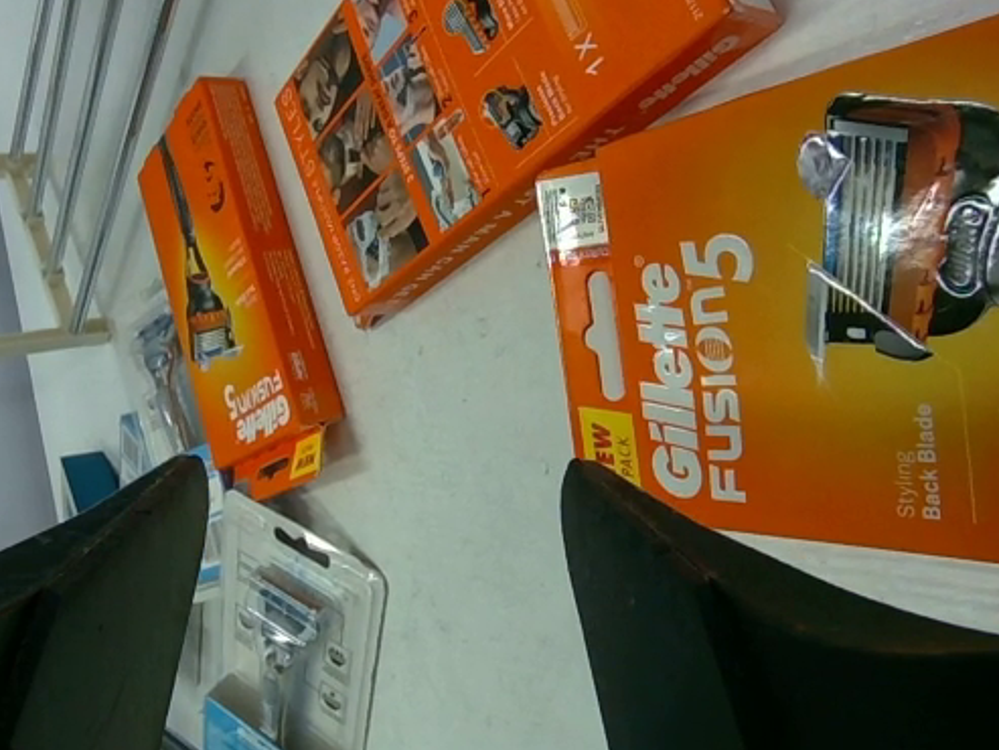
left or right for the orange pack at 817,361
Right
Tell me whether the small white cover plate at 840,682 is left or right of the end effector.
Not in the image
